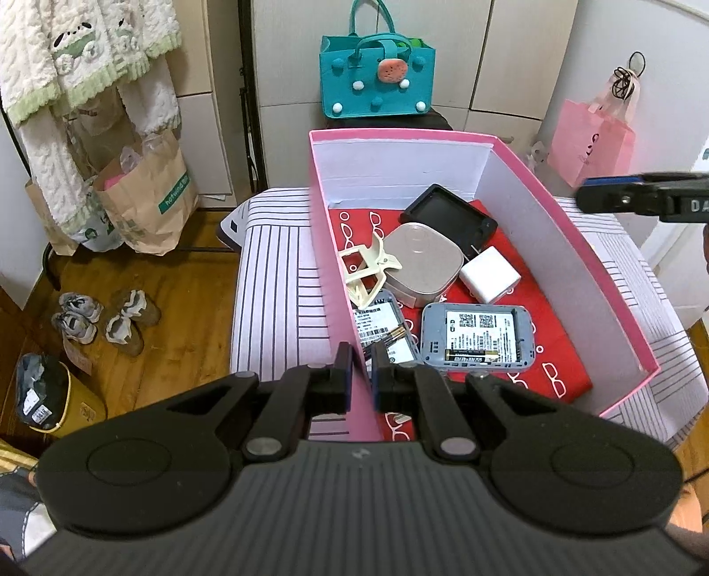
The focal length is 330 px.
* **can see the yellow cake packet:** False.
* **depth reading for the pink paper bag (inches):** 30.8
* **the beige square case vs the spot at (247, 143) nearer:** beige square case
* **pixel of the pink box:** (573, 233)
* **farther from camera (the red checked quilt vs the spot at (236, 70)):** No red checked quilt in this image.
